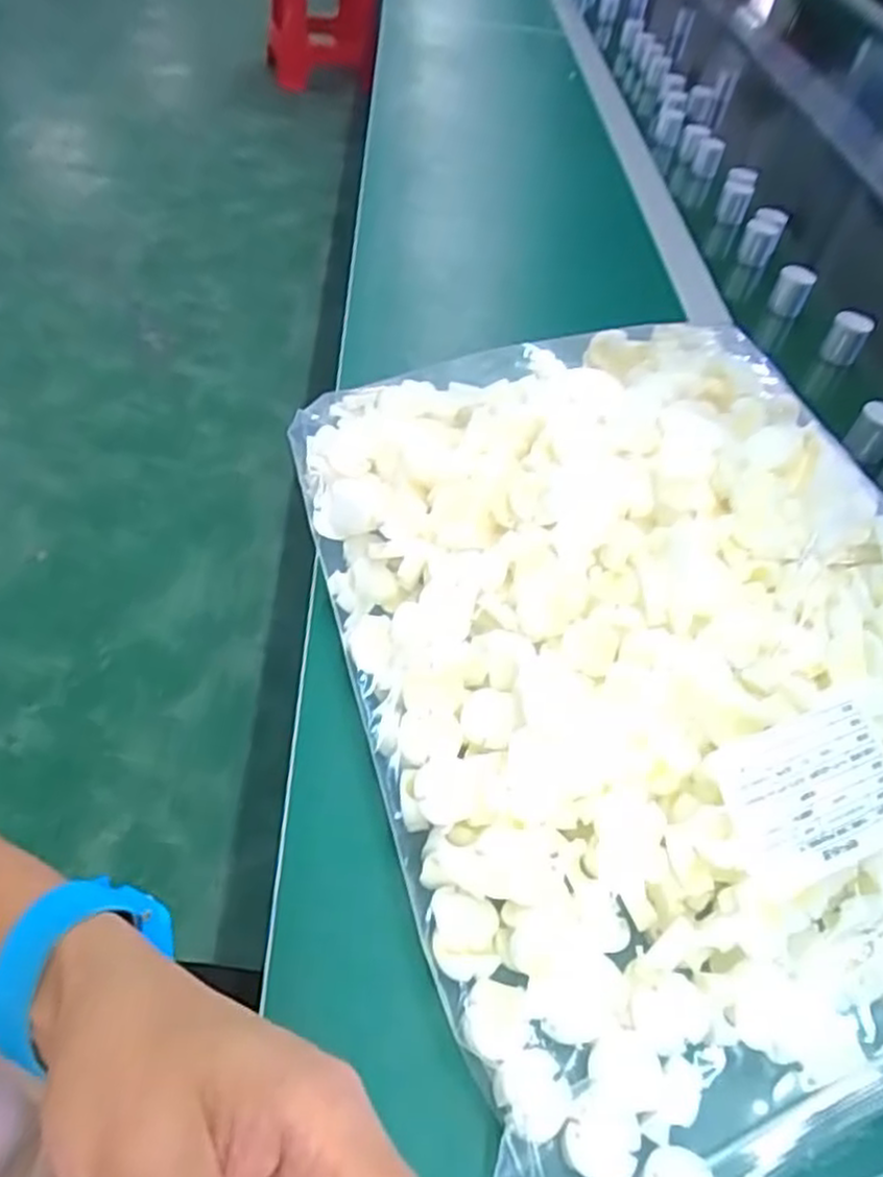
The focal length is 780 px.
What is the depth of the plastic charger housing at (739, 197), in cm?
83.2
